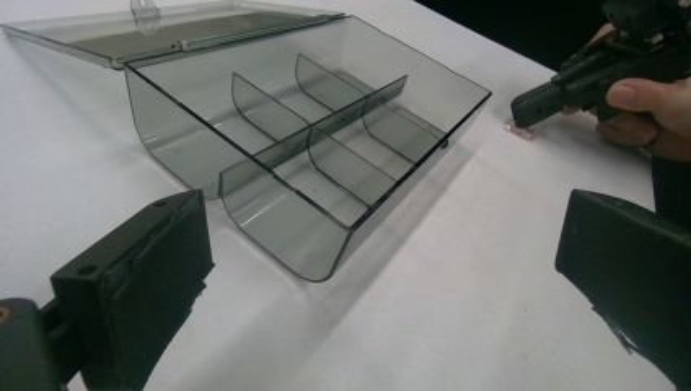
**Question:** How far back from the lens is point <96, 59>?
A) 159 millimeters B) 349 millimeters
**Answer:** A

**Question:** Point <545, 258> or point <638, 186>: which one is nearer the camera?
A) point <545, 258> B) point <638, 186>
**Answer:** A

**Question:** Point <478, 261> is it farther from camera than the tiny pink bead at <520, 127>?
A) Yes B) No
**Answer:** B

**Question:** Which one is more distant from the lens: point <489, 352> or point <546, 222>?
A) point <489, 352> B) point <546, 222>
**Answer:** B

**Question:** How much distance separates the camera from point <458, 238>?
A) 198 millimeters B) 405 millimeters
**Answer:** A

